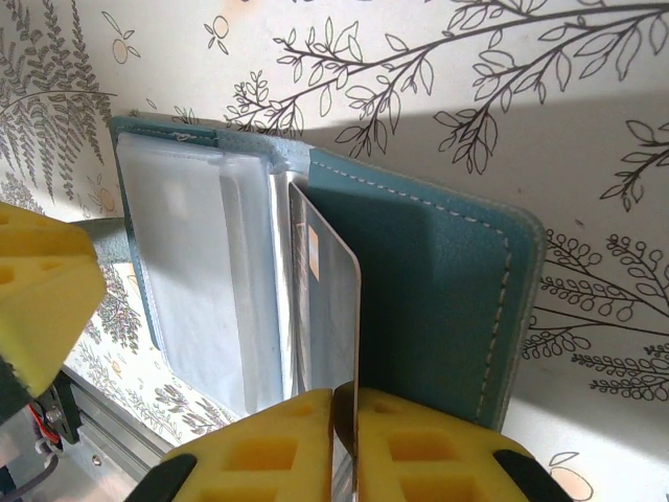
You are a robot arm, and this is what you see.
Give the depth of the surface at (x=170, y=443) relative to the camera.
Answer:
The surface at (x=170, y=443) sits about 9.2 in away.
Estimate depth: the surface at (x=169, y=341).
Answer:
Depth: 6.8 in.
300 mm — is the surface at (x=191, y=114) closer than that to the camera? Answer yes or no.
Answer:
Yes.
